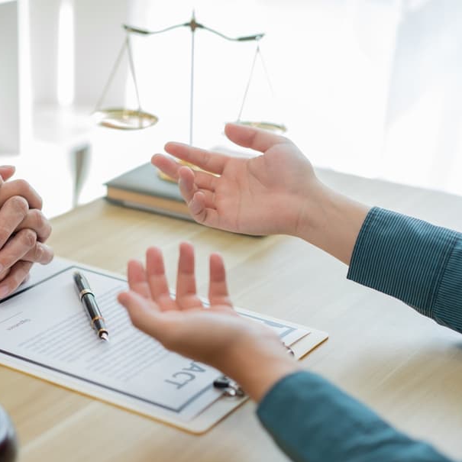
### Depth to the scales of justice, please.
Approximately 134.0 centimeters.

